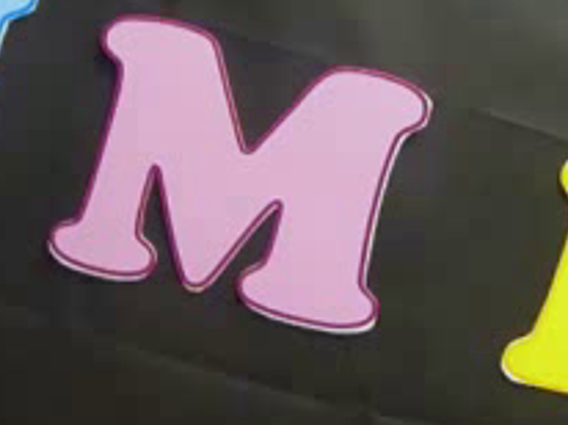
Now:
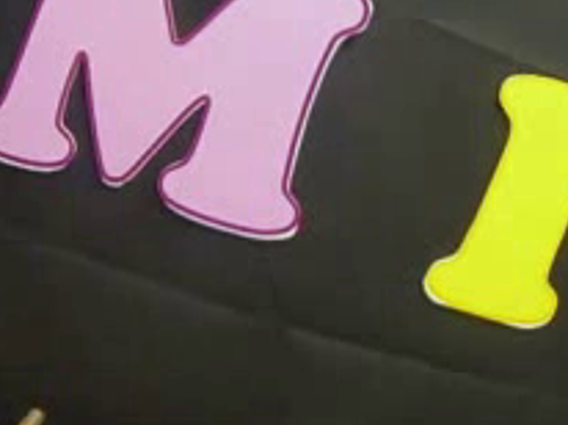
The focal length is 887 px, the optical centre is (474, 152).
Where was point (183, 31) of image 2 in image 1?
[250, 139]
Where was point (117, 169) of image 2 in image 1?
[197, 275]
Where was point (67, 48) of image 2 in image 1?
[140, 161]
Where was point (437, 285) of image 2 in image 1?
[514, 365]
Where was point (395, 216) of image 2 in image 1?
[469, 302]
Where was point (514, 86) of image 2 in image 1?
out of view
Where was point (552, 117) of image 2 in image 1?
out of view
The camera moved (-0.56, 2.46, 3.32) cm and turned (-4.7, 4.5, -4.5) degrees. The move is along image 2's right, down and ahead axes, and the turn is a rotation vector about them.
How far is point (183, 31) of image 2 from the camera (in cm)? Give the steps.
Match in image 1: (250, 139)
Lens distortion: too large to triangulate
Depth by eye ≈ 89.8 cm
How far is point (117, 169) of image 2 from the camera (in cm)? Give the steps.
Match in image 1: (197, 275)
Lens distortion: too large to triangulate
Depth by eye ≈ 88.1 cm
